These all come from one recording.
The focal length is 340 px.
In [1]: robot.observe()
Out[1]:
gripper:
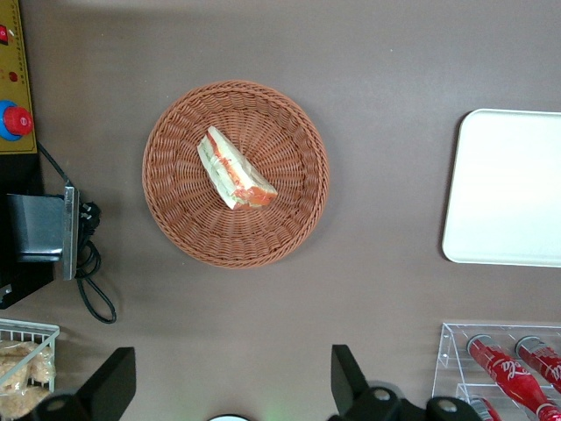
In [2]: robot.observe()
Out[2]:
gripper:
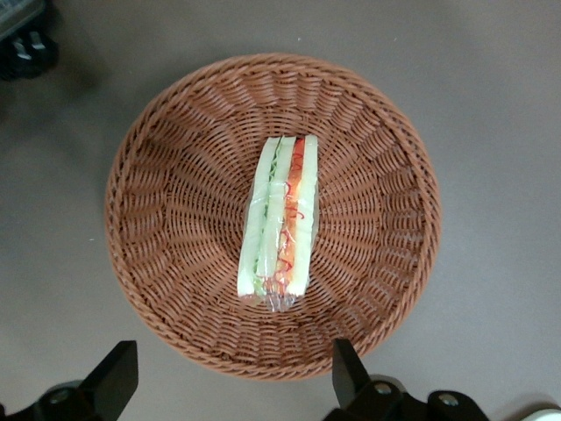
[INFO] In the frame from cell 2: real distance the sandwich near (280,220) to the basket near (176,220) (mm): 137
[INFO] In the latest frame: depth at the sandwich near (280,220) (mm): 251
